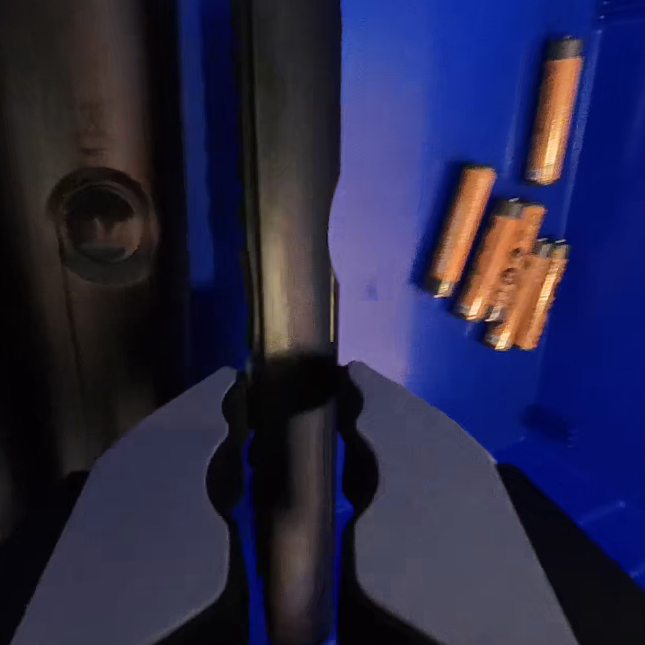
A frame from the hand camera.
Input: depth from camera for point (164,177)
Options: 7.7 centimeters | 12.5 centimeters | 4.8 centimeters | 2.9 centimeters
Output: 12.5 centimeters
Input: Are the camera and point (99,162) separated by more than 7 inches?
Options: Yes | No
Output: No
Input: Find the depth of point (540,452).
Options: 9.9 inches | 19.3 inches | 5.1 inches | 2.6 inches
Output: 9.9 inches
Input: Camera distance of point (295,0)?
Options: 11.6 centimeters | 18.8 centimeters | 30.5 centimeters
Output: 11.6 centimeters
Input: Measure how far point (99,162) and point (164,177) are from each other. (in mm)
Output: 15 millimeters
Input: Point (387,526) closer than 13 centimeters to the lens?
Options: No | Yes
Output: Yes
